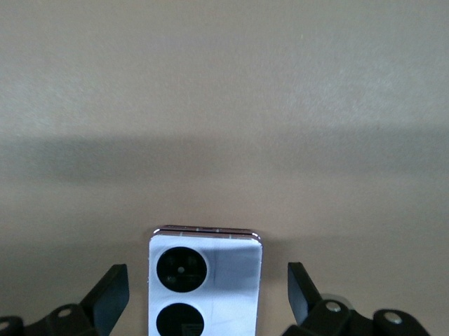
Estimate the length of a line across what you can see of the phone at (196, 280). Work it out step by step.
Real size ≈ 7.2 cm
Endpoints: (149, 280), (259, 280)
Size in the image = 259 - 149 = 110 px
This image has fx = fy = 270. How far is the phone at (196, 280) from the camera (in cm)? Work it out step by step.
Depth = focal length × real size / size in the image = 270 × 7.2 / 110 = 17.7 cm
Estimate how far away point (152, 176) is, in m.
0.180
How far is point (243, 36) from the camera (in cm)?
16.7
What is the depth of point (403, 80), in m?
0.172
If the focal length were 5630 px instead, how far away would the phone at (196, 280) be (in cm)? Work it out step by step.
Depth = focal length × real size / size in the image = 5630 × 7.2 / 110 = 368.5 cm
